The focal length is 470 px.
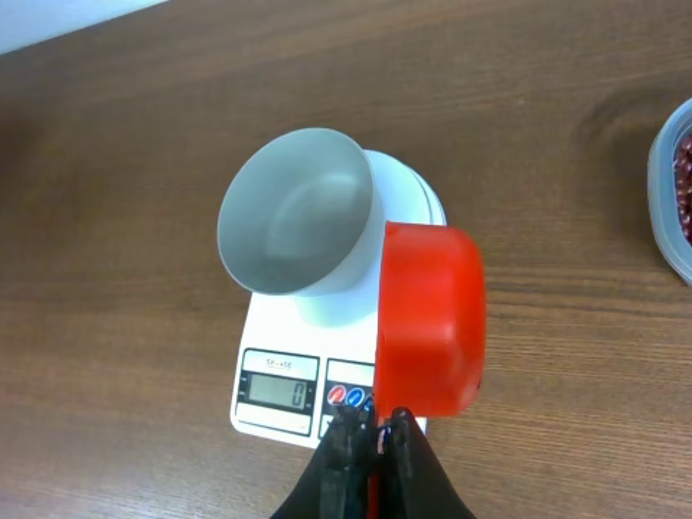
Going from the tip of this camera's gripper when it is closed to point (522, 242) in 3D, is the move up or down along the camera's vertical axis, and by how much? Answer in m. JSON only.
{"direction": "up", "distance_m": 0.046}

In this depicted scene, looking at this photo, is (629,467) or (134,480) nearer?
(629,467)

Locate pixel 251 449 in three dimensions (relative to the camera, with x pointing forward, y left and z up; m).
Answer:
(0.364, 0.071, -0.145)

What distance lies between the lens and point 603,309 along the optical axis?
0.284 m

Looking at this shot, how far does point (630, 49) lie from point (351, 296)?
278mm

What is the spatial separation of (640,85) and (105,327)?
516 mm

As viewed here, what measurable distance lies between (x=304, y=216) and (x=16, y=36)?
713 mm

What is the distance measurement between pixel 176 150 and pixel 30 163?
0.267m

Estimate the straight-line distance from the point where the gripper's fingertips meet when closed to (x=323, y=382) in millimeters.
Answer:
246

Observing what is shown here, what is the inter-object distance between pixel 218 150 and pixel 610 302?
0.394 meters

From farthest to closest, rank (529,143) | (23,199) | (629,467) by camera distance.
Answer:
(23,199) → (529,143) → (629,467)

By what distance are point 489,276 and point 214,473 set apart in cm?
26.1

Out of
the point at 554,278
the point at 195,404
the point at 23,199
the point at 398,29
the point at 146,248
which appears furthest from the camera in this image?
the point at 23,199

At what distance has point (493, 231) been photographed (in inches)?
13.16

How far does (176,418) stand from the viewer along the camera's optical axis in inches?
15.97

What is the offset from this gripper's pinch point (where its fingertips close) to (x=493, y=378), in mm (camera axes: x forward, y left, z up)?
(206, -90, -43)

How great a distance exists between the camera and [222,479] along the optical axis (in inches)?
14.44

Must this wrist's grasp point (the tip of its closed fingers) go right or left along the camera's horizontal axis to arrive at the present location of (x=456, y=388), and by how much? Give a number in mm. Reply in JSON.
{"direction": "right", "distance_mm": 18}

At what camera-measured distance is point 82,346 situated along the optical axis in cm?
48.8

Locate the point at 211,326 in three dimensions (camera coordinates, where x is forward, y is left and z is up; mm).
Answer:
(422, 118, -59)

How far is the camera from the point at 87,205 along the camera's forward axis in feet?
1.859

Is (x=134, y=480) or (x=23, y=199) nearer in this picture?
(x=134, y=480)

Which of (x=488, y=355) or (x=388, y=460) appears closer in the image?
(x=388, y=460)

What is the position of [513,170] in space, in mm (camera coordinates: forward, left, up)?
(343, -127, 67)

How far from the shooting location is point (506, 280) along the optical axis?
318 millimetres

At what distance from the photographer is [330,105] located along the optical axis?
0.448 metres

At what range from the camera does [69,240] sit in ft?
1.833
